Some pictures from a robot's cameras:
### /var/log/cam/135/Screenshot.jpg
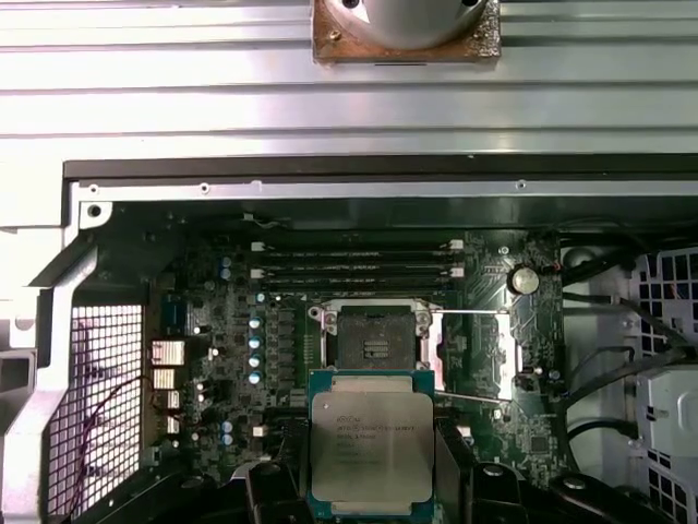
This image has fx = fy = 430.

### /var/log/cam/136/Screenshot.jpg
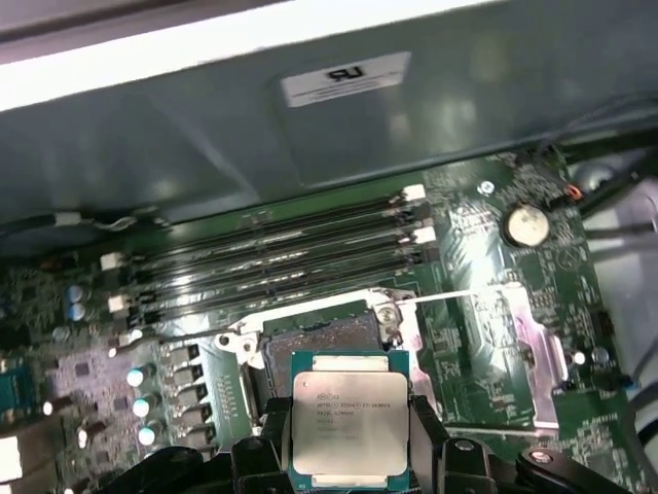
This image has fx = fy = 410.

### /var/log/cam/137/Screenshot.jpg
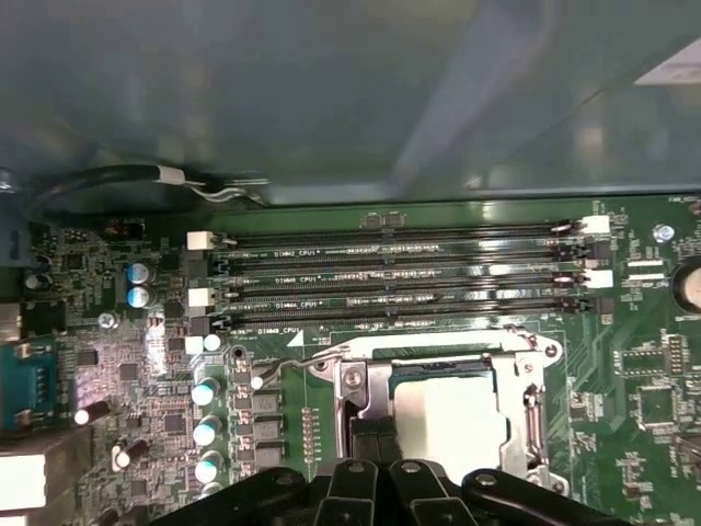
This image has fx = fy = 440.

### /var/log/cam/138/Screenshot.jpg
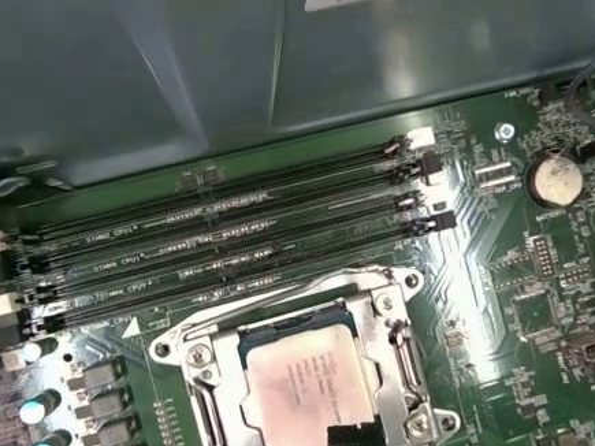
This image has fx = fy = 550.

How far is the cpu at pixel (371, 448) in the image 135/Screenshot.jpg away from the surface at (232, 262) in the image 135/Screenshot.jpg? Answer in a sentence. The segment joining the cpu at pixel (371, 448) in the image 135/Screenshot.jpg and the surface at (232, 262) in the image 135/Screenshot.jpg has a length of 8.6 in.
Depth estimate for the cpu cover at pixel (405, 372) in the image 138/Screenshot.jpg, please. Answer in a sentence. In camera coordinates, the cpu cover at pixel (405, 372) in the image 138/Screenshot.jpg has a depth of 7.7 in.
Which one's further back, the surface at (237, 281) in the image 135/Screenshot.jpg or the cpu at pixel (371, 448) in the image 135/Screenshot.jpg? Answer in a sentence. In terms of distance to the camera, between the surface at (237, 281) in the image 135/Screenshot.jpg and the cpu at pixel (371, 448) in the image 135/Screenshot.jpg the larger belongs to the surface at (237, 281) in the image 135/Screenshot.jpg.
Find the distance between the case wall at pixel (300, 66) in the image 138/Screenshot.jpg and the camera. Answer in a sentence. Seen from the camera, the case wall at pixel (300, 66) in the image 138/Screenshot.jpg lies at a depth of 5.3 in.
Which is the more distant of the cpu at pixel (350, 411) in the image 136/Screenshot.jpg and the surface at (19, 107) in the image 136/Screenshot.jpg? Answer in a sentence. Checking the cpu at pixel (350, 411) in the image 136/Screenshot.jpg against the surface at (19, 107) in the image 136/Screenshot.jpg, the farther from the camera turns out to be the cpu at pixel (350, 411) in the image 136/Screenshot.jpg.
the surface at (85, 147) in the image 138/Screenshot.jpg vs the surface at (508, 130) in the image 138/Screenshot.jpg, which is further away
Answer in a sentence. Between the surface at (85, 147) in the image 138/Screenshot.jpg and the surface at (508, 130) in the image 138/Screenshot.jpg, the one lying at greater depth is the surface at (508, 130) in the image 138/Screenshot.jpg.
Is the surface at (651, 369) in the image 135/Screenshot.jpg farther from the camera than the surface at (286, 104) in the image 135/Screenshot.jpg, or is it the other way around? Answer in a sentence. Out of the surface at (651, 369) in the image 135/Screenshot.jpg and the surface at (286, 104) in the image 135/Screenshot.jpg, the one further from the camera is the surface at (286, 104) in the image 135/Screenshot.jpg.
